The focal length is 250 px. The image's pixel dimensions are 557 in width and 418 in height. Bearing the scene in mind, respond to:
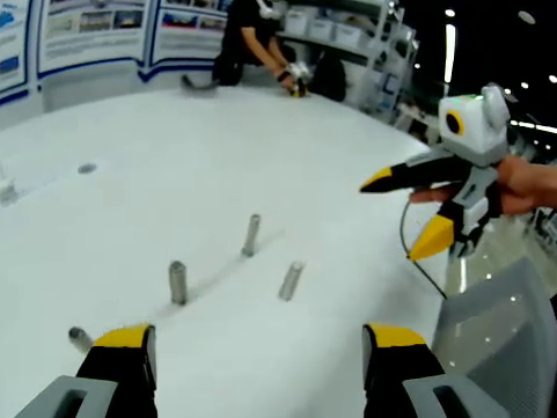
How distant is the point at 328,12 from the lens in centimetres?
288.2

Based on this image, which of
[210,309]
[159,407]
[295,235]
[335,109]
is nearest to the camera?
[159,407]

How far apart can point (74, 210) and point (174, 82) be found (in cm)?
224.1

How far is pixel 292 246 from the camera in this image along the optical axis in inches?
12.91

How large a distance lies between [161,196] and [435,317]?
445 mm

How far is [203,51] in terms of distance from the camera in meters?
2.029

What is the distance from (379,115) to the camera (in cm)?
294.2

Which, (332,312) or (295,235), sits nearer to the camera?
(332,312)

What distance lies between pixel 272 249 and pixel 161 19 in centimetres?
227.7

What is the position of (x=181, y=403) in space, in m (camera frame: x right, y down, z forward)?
(-0.074, 0.158, 0.141)

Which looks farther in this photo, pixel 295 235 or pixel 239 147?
pixel 239 147

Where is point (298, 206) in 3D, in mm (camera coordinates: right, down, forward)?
(33, -4, 408)

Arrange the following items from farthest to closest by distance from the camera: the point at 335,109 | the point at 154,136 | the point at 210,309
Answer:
the point at 335,109 > the point at 154,136 > the point at 210,309

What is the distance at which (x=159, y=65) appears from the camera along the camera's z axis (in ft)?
5.784

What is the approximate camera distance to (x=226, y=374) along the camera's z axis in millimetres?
174

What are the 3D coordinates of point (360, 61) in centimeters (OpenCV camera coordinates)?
(89.0, -152.1, 213.8)

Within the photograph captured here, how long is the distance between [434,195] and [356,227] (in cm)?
16.7

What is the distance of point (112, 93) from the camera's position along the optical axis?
758mm

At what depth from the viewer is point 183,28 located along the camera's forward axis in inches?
66.84

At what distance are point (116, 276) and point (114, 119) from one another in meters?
0.557

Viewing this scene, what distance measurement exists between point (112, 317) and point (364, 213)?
42.6 cm

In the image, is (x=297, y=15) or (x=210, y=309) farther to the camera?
(x=297, y=15)

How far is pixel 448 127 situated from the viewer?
8.04 inches
